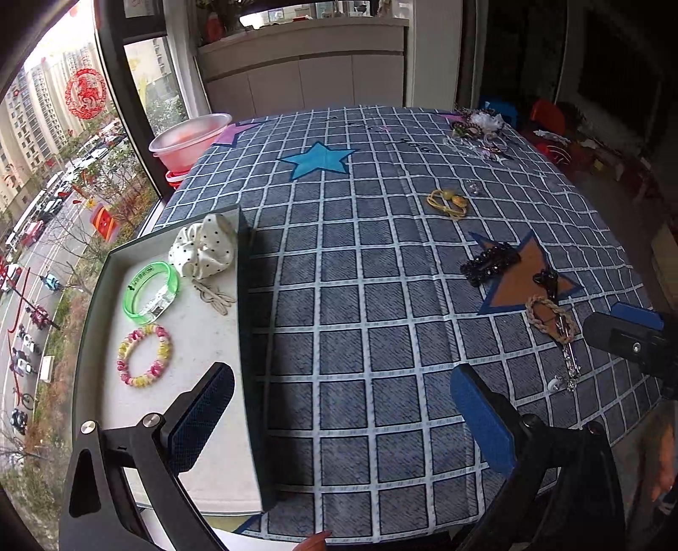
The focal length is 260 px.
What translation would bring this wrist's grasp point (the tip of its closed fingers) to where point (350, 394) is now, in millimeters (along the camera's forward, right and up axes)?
(51, 6, -42)

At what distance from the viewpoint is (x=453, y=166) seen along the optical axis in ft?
1.149

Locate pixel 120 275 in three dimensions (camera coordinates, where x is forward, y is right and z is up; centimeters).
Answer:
(25.9, -29.9, 1.9)

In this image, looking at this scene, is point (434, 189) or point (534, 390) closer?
point (534, 390)

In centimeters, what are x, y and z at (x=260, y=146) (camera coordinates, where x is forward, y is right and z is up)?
(42.9, -15.6, 27.5)

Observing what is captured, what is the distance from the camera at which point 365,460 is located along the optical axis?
15.4 cm

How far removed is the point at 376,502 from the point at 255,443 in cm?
9.3

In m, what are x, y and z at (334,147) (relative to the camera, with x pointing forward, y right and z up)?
(0.397, -0.012, 0.241)

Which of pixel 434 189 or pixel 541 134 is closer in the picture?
pixel 434 189

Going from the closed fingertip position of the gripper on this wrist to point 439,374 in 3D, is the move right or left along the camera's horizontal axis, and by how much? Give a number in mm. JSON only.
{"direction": "right", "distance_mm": 75}

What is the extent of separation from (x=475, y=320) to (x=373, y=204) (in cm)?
17.8

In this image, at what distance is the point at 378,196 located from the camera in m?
0.309

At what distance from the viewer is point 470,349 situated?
193mm

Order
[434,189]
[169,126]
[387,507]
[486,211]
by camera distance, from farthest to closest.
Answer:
[169,126] > [434,189] > [486,211] > [387,507]

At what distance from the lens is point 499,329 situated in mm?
201

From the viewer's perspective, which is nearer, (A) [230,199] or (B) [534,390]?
(B) [534,390]

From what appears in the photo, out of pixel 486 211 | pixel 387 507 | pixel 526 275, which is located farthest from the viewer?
pixel 486 211

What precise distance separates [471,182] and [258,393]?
371 millimetres

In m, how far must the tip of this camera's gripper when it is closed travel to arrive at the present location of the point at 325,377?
0.069

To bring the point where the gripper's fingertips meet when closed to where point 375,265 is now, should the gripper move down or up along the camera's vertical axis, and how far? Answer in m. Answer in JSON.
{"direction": "up", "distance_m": 0.058}

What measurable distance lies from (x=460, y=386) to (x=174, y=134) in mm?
1432

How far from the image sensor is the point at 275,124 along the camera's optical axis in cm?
50.1

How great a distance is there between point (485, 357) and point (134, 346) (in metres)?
0.332

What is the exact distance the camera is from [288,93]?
114.1 centimetres

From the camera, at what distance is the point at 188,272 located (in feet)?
0.741

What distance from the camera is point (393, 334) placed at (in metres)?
0.208

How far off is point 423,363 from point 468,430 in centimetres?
6.5
